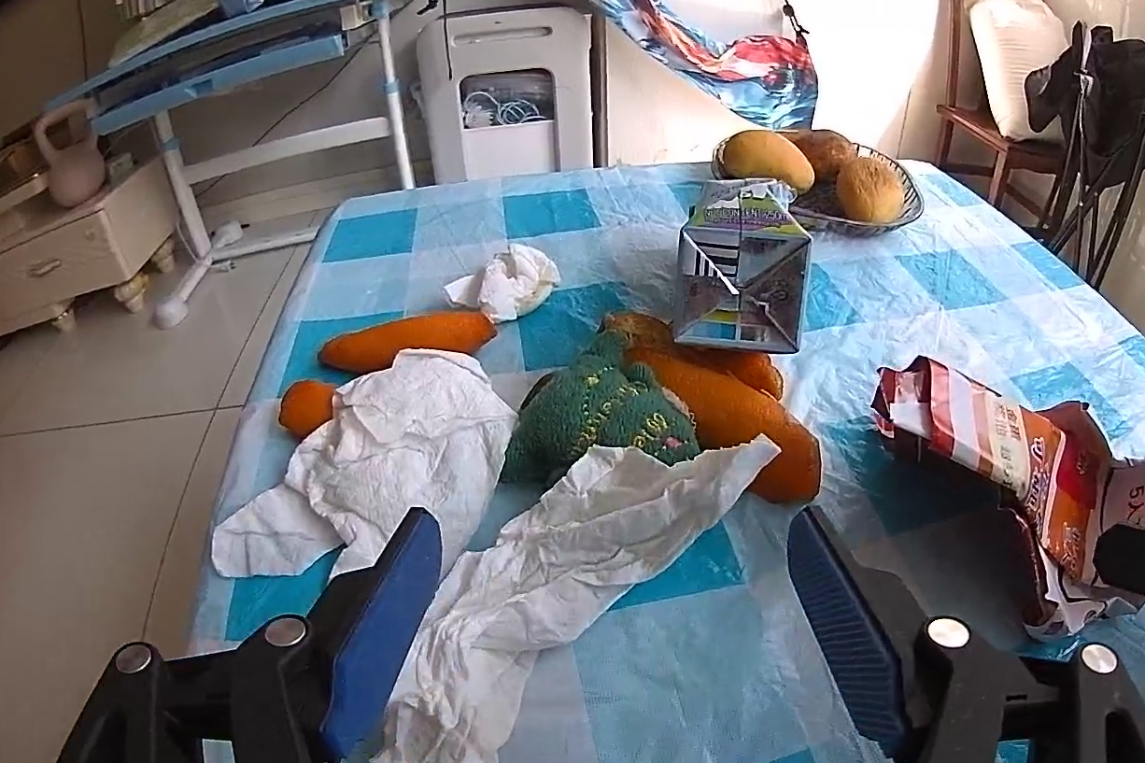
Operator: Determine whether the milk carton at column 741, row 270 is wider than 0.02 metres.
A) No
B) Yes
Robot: B)
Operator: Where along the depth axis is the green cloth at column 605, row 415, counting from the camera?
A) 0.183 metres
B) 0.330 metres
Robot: A)
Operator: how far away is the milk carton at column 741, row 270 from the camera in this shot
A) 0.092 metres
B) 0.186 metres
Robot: B)
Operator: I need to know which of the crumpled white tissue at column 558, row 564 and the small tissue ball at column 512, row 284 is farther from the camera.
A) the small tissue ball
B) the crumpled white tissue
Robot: A)
